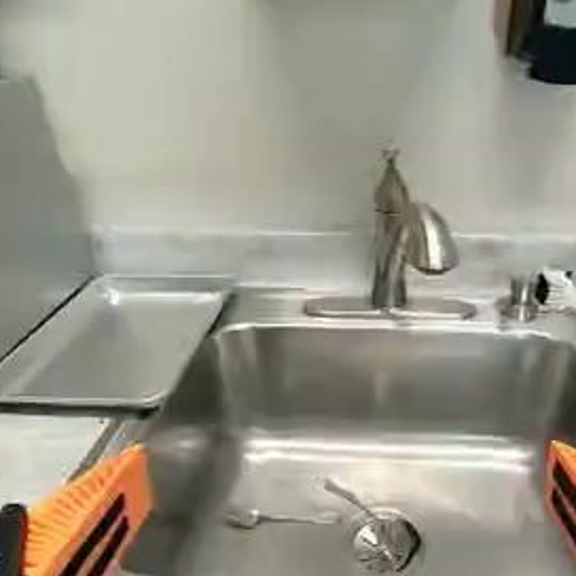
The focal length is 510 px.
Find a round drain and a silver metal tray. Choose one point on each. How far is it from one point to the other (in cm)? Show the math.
Round drain: pixel (388, 543), depth: about 68.1 cm
Silver metal tray: pixel (119, 344), depth: about 69.5 cm
Gap in the image plane: about 45.6 cm
Depth gap = 69.5 - 68.1 = 1.4 cm
Straight-line distance = sqrt(gap in the image plane^2 + depth gap^2) = sqrt(45.6^2 + 1.4^2) = 45.6 cm
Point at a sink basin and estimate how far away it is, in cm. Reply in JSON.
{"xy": [435, 422], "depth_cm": 78.9}
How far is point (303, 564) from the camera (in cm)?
65.5
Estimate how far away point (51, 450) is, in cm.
53.1
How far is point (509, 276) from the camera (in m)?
0.813
